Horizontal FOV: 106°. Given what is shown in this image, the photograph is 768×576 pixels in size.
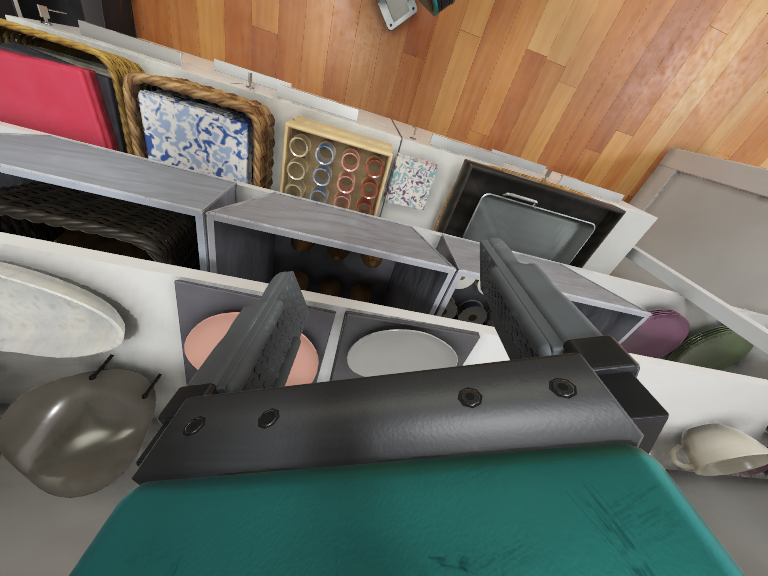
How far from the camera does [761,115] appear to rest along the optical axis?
125.7 cm

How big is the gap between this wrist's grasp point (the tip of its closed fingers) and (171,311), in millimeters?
362

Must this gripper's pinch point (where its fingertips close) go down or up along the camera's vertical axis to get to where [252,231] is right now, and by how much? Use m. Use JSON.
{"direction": "up", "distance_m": 0.101}

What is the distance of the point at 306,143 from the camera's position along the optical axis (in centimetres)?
65.2

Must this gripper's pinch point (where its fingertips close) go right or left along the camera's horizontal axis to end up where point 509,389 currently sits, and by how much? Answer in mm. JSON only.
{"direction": "right", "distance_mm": 23}

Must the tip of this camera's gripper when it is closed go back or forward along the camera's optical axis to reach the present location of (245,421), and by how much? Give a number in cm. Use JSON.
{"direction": "back", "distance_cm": 9.0}

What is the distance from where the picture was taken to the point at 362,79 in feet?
3.691

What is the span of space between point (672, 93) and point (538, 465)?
1.836m

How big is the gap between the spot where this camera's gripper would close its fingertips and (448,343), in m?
0.299

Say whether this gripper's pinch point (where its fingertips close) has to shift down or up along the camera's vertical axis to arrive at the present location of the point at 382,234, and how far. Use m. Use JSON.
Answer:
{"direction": "up", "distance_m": 0.099}

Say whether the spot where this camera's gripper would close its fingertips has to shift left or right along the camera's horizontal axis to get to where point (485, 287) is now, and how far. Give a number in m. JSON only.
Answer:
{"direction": "right", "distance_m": 0.048}

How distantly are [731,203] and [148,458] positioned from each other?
173.3cm

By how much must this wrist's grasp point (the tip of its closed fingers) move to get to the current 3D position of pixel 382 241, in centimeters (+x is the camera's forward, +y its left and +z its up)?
(36.0, 0.5, 7.8)

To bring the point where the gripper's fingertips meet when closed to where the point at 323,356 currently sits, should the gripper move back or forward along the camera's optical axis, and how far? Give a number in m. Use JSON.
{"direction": "forward", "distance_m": 0.285}

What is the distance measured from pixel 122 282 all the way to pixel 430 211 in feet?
2.419

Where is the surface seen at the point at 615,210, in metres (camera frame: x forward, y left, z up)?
(0.748, -0.597, 0.200)

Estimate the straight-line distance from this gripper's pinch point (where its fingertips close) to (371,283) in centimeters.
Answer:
60.9

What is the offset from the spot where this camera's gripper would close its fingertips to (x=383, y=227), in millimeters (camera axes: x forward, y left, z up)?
(456, 3, 122)

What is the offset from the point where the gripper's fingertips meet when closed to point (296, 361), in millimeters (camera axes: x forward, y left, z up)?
(276, 132, -114)

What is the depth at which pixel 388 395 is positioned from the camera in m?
0.062
